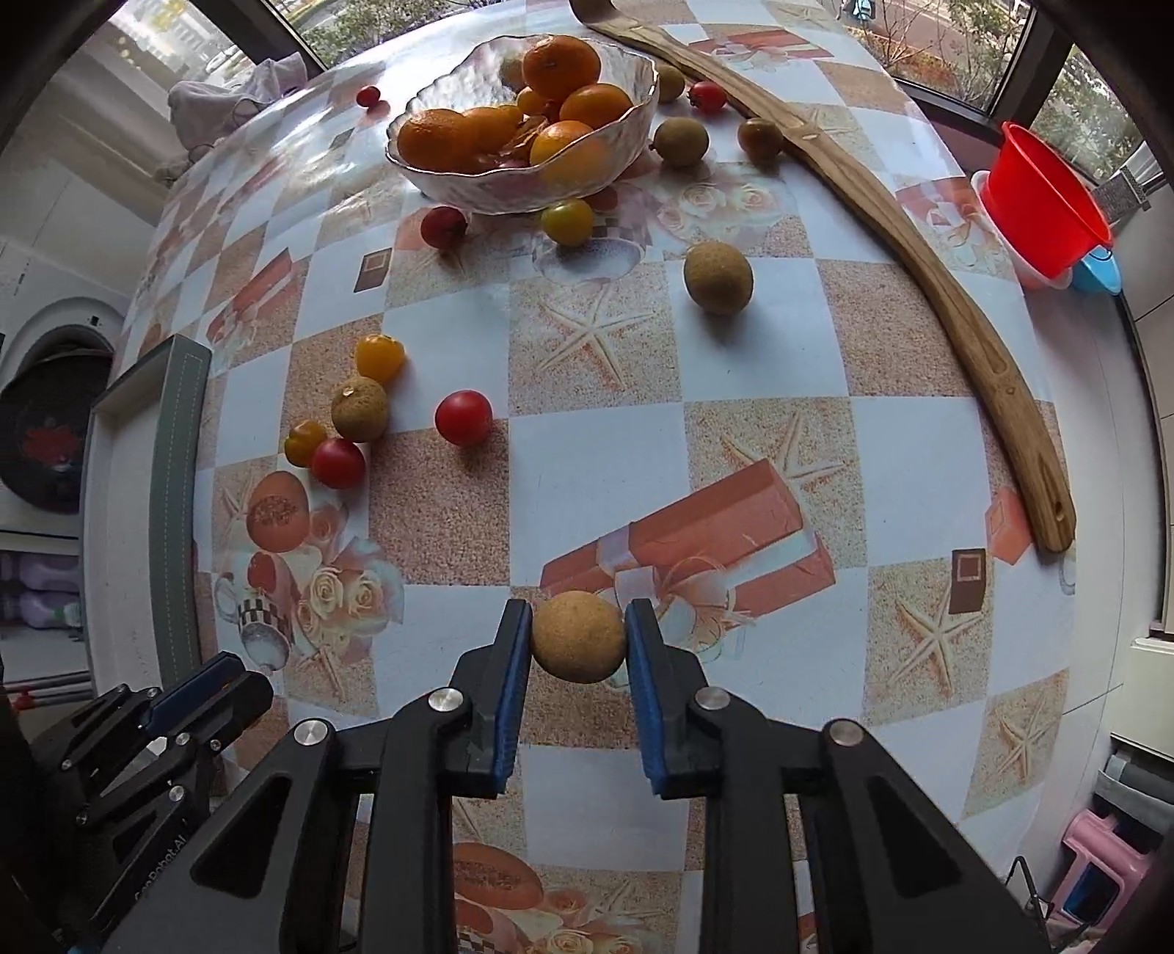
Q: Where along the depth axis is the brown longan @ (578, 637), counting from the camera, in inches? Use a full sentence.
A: The camera sees the brown longan @ (578, 637) at a depth of 4.2 in.
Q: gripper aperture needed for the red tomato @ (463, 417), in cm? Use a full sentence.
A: The red tomato @ (463, 417) is roughly 2.2 cm across.
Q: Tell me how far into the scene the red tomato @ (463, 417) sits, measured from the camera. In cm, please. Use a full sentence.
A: In this image, the depth of the red tomato @ (463, 417) is roughly 15.5 cm.
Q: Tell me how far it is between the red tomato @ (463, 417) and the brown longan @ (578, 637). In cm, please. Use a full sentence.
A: Between the red tomato @ (463, 417) and the brown longan @ (578, 637), the distance is 8.9 cm.
